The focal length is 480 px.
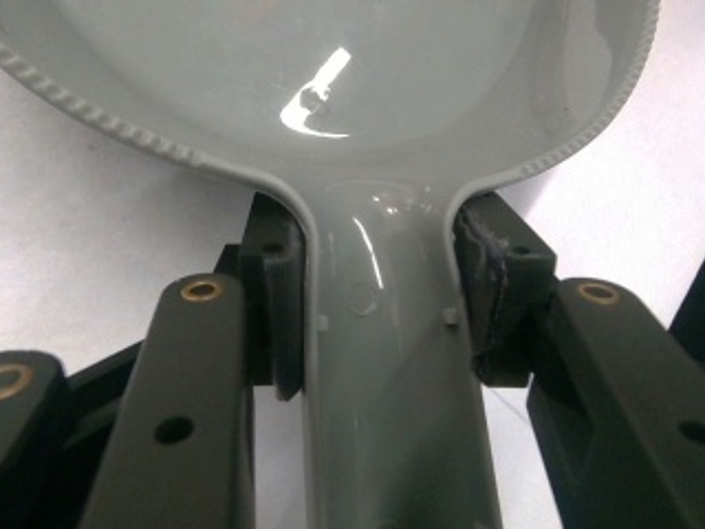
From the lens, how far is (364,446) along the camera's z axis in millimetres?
77

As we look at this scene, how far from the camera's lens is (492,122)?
0.114 metres

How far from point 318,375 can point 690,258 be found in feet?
0.491

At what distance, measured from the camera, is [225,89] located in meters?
0.107

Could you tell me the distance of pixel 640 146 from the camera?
0.552 ft

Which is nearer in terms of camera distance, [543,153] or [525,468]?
[543,153]

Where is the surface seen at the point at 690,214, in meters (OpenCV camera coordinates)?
(0.119, -0.017, 0.169)

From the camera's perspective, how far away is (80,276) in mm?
109

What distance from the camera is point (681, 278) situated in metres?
0.163

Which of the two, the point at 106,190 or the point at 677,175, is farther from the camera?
the point at 677,175

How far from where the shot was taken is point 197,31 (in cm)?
10.6

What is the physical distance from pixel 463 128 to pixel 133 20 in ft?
0.256

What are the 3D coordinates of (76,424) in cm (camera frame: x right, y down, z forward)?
(-3.6, 2.1, 6.1)

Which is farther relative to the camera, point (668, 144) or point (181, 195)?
point (668, 144)

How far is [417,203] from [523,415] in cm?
7.7

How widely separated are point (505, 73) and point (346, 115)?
4.4 cm

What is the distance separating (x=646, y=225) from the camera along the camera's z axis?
0.533 feet

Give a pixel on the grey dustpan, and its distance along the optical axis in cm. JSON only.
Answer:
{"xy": [360, 100], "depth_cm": 11.7}
